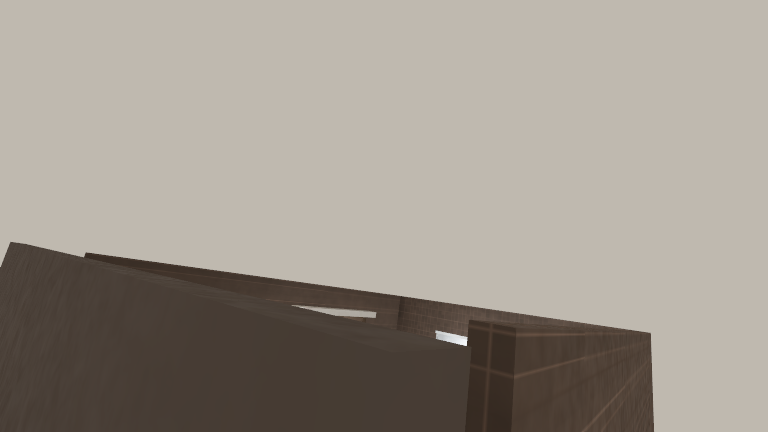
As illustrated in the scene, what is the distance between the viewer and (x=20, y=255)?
159.6cm

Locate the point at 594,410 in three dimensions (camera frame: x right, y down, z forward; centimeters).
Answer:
(62.3, 57.6, 99.4)

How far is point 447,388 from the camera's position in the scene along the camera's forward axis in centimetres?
18.4

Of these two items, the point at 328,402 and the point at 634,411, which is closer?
the point at 328,402

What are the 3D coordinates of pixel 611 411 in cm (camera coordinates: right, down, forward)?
(84.9, 73.0, 125.3)

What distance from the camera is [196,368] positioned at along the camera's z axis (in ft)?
0.840

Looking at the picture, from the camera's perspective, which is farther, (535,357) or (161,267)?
(161,267)

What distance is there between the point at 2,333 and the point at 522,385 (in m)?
1.733

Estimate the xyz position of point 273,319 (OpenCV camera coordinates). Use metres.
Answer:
(-0.069, 0.065, 0.211)

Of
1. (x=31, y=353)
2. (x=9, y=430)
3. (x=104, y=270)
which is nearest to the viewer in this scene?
(x=104, y=270)

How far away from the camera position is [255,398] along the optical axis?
202 mm

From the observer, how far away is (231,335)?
237 millimetres

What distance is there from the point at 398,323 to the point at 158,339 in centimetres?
574.0

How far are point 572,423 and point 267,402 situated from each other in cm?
85.9

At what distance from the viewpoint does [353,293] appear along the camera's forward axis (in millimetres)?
5018

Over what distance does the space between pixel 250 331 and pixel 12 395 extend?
0.950m

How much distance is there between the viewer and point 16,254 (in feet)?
5.845

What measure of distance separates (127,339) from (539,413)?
63.8 centimetres

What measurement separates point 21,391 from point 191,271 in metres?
2.899

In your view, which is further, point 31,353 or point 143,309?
point 31,353

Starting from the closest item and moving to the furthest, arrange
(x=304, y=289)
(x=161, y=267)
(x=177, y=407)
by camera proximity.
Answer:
(x=177, y=407), (x=161, y=267), (x=304, y=289)

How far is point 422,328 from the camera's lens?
5.452 metres

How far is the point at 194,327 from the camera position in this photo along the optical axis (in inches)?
10.84
